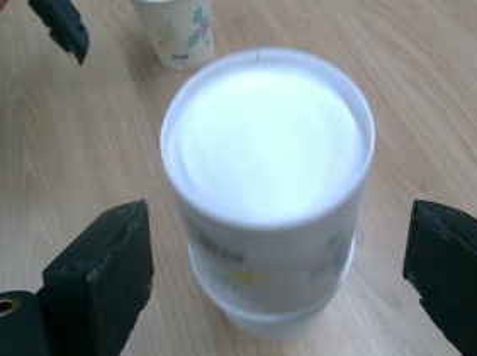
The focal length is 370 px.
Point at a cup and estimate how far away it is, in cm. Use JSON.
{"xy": [175, 21], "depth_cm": 28.7}
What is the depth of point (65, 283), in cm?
6.4
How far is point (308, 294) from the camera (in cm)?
14.2
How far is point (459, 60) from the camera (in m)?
0.324
